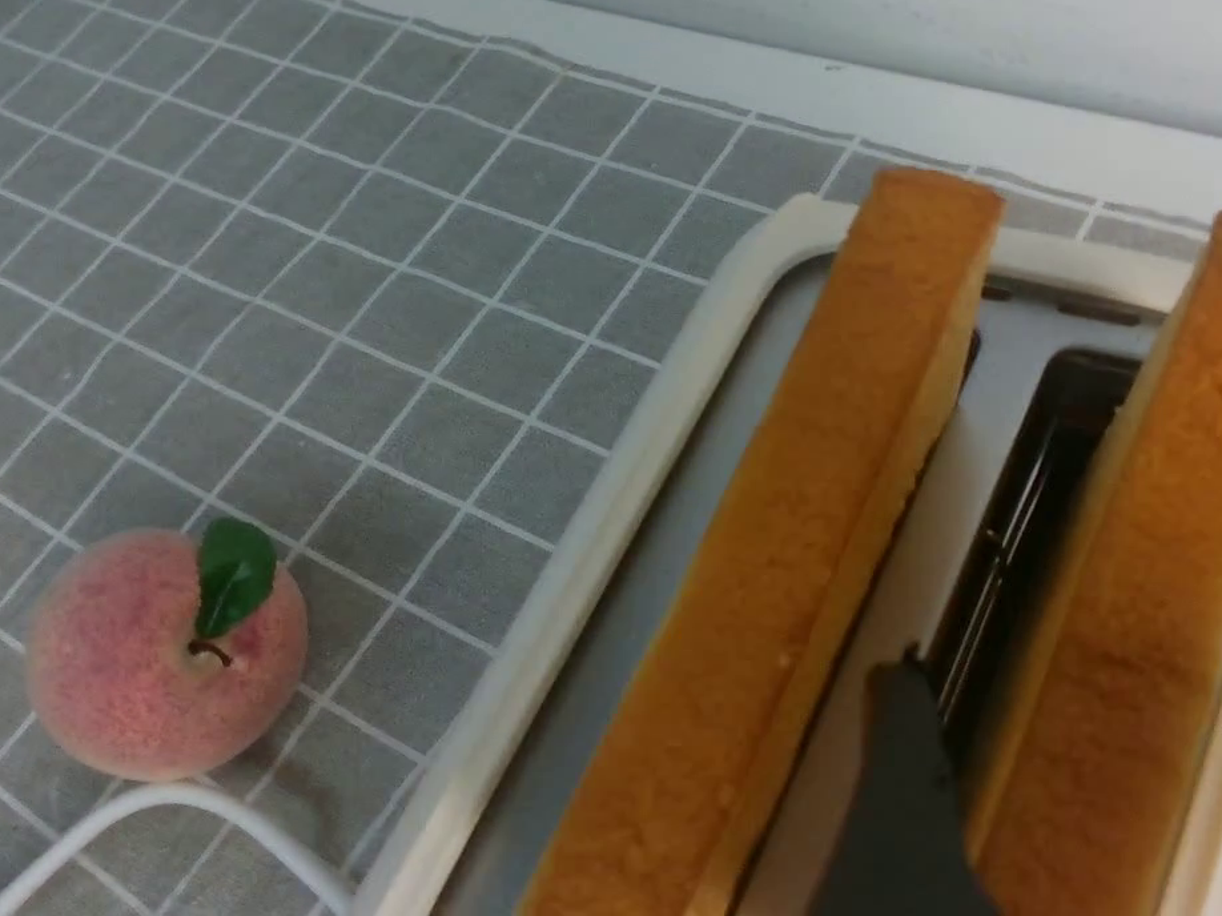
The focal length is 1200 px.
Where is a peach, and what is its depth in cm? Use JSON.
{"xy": [152, 707], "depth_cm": 34.6}
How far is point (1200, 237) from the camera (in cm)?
41.7
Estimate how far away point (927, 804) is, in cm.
9.0
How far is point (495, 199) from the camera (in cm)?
51.6
